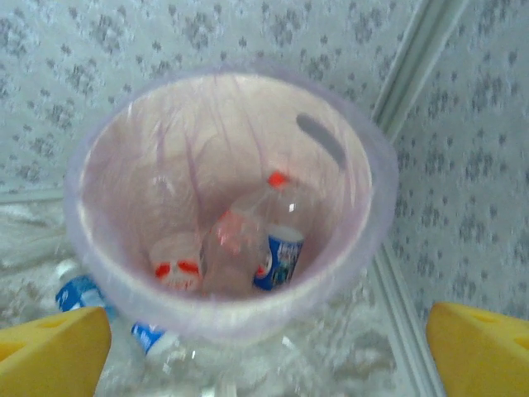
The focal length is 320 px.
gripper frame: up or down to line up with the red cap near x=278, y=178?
down

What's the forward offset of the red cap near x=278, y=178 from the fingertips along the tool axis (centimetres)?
35.5 cm

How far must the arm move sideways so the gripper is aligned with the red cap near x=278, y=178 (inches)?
0.7 in right

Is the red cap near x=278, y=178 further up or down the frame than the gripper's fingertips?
up

